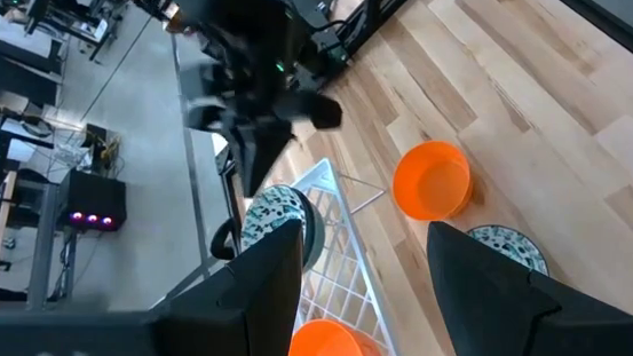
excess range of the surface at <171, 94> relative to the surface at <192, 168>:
619 millimetres.
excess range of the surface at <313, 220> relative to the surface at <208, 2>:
117 millimetres.
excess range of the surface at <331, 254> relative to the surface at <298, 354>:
244 millimetres.
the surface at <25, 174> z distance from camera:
2821 millimetres.
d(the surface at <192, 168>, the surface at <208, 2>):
2504 millimetres.
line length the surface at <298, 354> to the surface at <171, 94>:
3290 millimetres.
